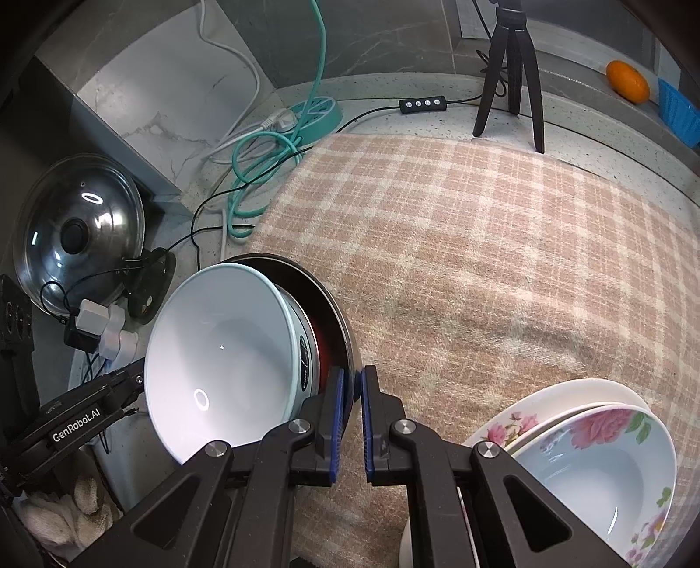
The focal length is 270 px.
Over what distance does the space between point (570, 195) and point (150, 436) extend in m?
0.57

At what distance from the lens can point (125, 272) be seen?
351mm

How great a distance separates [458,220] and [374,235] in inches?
2.80

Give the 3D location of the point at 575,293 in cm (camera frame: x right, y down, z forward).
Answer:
(16.8, -0.7, 15.0)

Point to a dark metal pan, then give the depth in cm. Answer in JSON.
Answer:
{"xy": [337, 323], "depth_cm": 13.2}

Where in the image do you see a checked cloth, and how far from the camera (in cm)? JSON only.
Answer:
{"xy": [503, 262], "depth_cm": 17.7}

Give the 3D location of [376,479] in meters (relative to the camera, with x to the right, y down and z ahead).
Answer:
(0.007, 0.050, 0.065)

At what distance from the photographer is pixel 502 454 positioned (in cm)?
6.0

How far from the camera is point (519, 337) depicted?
157mm

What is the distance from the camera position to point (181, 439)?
0.11 m

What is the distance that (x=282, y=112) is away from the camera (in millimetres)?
314

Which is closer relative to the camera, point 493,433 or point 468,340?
point 493,433

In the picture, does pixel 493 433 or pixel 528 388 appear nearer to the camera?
pixel 493 433

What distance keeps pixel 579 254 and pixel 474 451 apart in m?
0.19

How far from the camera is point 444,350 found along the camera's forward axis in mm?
173

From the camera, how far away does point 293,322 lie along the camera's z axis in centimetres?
11.0

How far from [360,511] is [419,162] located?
0.31 m

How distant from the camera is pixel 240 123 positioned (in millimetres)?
384

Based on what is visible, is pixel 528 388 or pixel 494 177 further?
pixel 494 177

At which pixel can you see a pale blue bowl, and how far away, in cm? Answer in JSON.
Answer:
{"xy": [223, 358], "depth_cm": 14.2}
